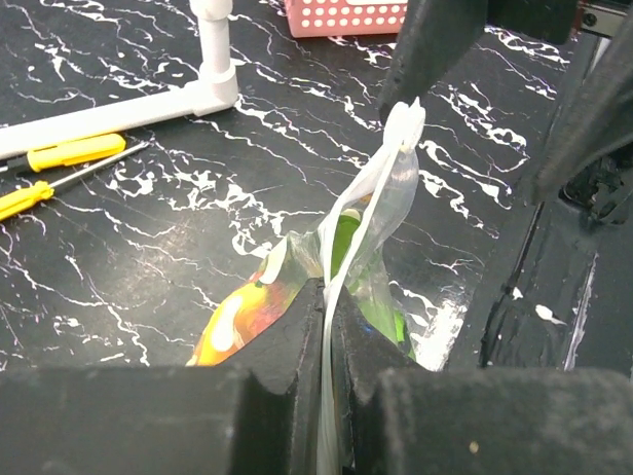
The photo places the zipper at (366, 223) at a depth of 139mm.
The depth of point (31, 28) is 497mm.
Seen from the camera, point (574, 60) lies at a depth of 548mm.
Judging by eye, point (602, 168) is 457mm from the camera.
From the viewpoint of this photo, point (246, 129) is 460mm away.
